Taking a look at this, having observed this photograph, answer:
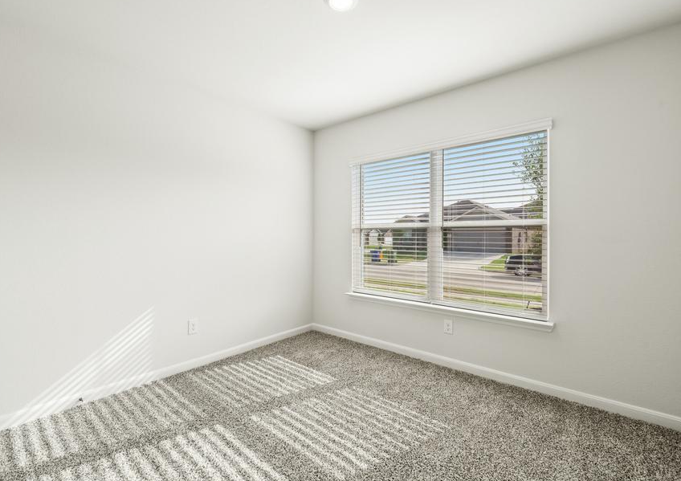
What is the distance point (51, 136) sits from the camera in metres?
2.14

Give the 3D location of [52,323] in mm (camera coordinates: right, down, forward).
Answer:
(-1828, 525, 2156)

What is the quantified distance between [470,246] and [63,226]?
295 centimetres

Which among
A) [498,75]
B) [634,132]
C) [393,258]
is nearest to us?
[634,132]

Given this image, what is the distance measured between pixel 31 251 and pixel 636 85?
383cm

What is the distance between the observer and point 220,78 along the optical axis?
268 cm

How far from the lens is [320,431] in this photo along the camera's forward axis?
2.02 metres

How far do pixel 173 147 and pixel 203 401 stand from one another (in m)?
1.93

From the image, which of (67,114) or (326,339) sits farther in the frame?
(326,339)

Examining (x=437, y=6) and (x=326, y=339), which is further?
(x=326, y=339)

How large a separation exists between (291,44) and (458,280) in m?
2.21

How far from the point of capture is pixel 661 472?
172 cm

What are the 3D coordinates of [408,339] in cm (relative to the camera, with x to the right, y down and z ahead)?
(62, 91, 323)

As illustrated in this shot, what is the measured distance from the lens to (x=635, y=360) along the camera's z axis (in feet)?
7.17

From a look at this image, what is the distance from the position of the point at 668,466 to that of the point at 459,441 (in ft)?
3.21

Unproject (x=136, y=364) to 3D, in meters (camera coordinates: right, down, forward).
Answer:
(-1.52, 0.93, 2.56)

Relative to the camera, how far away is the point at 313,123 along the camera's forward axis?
3728mm

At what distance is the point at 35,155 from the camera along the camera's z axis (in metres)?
2.08

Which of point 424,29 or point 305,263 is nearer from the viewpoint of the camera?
point 424,29

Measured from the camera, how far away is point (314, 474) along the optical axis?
65.5 inches

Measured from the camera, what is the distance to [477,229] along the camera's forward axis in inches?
112

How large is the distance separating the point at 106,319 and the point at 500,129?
3191 mm

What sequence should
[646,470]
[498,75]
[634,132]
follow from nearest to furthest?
[646,470] < [634,132] < [498,75]
